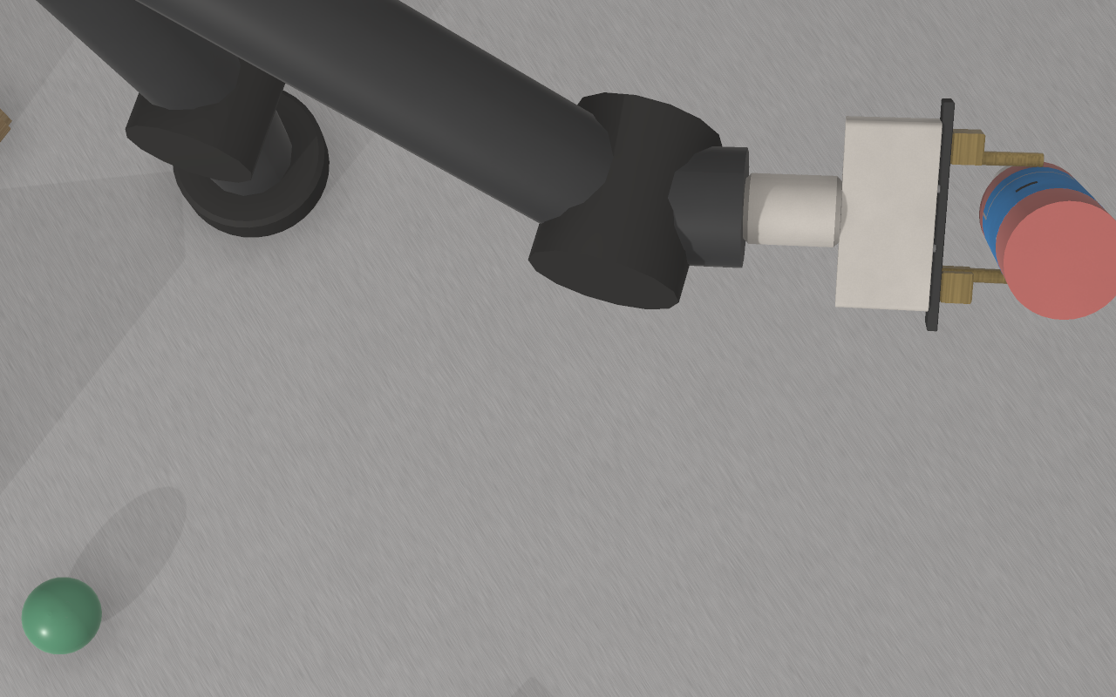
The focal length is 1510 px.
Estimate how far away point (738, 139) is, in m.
1.234
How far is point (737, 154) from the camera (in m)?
0.865
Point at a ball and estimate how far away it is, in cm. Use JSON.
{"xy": [61, 615], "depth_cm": 109.3}
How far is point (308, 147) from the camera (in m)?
1.193
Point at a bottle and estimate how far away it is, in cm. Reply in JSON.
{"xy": [1050, 240], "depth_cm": 74.6}
